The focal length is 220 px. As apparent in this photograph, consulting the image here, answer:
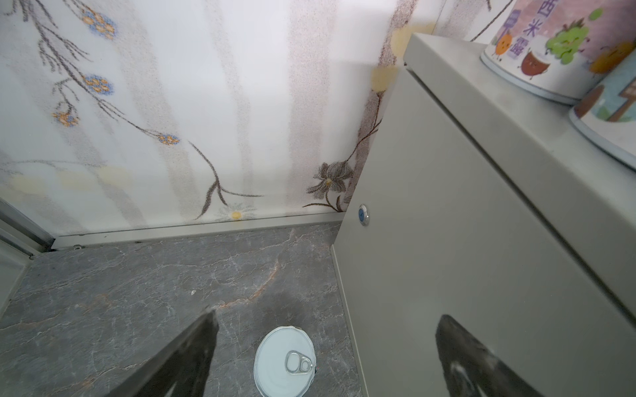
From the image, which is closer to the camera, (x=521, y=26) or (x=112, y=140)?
(x=521, y=26)

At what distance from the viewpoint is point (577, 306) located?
0.296ft

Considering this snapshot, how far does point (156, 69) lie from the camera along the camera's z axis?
251mm

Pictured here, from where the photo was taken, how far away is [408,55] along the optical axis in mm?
183

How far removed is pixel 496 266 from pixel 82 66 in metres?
0.402

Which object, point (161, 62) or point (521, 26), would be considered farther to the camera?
point (161, 62)

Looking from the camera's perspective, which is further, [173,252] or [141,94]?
[173,252]

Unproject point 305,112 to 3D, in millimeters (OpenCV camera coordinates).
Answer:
(-30, -118, 336)

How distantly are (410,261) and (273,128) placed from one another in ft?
0.853

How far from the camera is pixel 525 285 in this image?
0.109m

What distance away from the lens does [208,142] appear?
33.2 centimetres

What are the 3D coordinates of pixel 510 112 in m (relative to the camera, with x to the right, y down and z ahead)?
(0.094, -0.040, 0.113)

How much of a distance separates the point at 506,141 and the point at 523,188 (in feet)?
0.077

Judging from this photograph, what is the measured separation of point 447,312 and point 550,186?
0.104 metres

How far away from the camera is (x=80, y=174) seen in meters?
0.317

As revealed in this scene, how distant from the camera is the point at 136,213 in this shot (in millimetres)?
393

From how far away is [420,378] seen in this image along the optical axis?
7.59 inches
